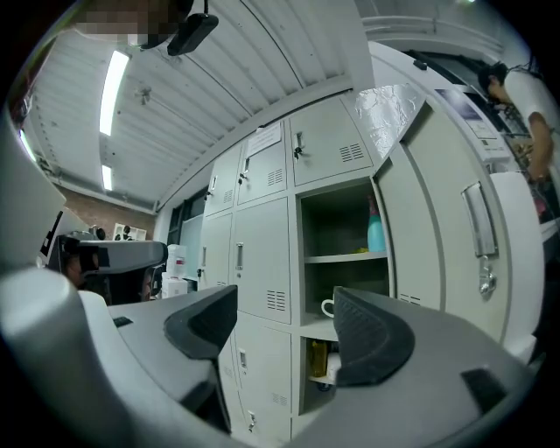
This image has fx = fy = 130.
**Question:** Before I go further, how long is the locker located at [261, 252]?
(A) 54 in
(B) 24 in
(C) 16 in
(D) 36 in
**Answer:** (C) 16 in

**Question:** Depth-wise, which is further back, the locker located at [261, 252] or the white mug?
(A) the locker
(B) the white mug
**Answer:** (A) the locker

